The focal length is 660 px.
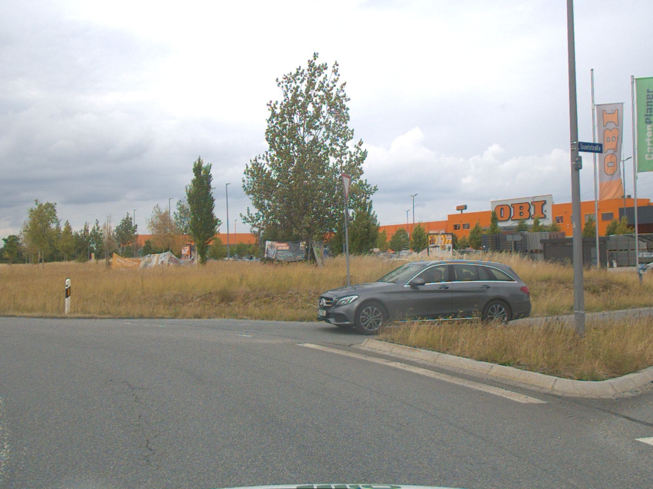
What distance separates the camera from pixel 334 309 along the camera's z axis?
13422mm

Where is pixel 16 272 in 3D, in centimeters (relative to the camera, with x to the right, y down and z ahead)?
(-1761, 153, 3709)

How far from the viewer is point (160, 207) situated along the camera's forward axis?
6705 centimetres

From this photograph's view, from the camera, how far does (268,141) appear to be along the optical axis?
112 ft

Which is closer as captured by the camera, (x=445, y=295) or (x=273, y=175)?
(x=445, y=295)

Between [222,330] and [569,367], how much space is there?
24.3ft

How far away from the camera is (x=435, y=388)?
7518mm

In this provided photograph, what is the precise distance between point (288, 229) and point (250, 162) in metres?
3.87

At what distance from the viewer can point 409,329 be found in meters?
10.9

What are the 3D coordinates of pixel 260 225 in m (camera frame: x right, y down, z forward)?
(-3.45, -0.94, 34.62)

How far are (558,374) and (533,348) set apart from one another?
1.21 meters

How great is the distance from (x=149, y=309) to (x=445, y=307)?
8.10m

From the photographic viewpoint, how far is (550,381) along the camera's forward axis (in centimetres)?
757

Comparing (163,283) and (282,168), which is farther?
(282,168)

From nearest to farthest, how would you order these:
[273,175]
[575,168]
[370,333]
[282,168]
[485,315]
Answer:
[575,168] < [485,315] < [370,333] < [282,168] < [273,175]

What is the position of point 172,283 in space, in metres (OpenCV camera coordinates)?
(-5.23, 1.27, 22.30)

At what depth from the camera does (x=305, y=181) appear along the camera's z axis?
33.7 m

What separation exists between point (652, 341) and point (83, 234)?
77.3 metres

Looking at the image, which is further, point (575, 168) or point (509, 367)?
point (575, 168)

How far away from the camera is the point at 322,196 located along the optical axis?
106 ft

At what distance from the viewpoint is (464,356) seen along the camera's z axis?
9.21m

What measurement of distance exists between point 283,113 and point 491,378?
26.5 metres

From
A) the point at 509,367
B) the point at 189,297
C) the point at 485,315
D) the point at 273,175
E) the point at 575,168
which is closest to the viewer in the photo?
the point at 509,367
